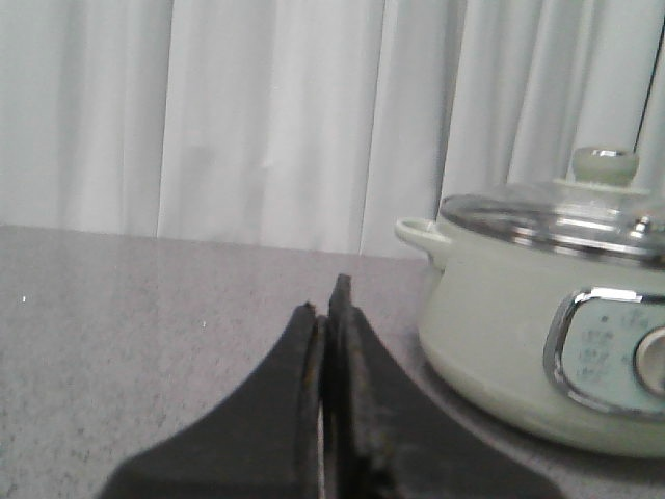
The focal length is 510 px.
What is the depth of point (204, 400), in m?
0.359
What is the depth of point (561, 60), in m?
0.751
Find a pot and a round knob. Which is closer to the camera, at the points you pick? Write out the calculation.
Pot: pixel (541, 324), depth ≈ 31.9 cm
Round knob: pixel (649, 353), depth ≈ 28.9 cm
Depths: 28.9 < 31.9
Closer to the camera: round knob
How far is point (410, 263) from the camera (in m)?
0.785
